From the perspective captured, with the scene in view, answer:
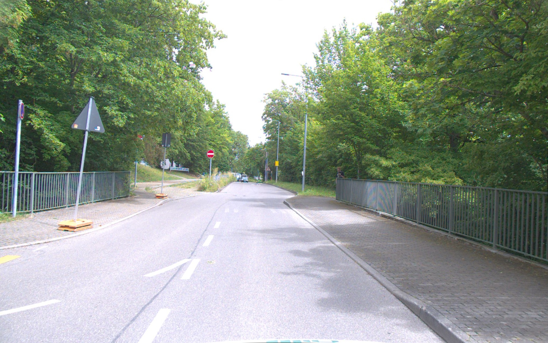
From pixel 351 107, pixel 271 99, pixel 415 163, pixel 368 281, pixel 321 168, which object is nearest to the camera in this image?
pixel 368 281

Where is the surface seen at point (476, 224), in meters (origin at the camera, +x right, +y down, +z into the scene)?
(4.16, 1.12, 9.69)

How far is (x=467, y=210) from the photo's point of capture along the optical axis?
10024mm

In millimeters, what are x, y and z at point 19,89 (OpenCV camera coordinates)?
(-8363, -2421, 14890)

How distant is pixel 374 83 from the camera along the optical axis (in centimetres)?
1857

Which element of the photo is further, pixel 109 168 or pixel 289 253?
pixel 109 168

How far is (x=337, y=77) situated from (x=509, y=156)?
9910 millimetres

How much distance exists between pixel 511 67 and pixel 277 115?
201ft

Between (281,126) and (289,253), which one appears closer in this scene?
(289,253)

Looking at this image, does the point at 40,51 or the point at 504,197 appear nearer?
the point at 504,197

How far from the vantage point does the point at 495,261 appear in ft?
25.7

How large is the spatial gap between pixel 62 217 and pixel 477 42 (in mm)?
10922

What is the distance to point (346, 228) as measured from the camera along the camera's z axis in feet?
40.8

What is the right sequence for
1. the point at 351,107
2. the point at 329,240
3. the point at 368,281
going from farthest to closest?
the point at 351,107 > the point at 329,240 > the point at 368,281

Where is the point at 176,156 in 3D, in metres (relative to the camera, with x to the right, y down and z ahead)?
(-17.13, -1.89, 77.25)

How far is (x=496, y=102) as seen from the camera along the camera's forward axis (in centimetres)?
833

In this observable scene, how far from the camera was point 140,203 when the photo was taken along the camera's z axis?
18.8m

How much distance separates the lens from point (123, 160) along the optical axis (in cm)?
1986

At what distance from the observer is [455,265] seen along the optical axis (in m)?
7.47

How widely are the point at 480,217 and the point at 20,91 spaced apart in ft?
46.1

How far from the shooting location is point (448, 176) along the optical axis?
54.4 feet

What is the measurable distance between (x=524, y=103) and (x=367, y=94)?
13282mm

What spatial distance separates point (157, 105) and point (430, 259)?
12211mm
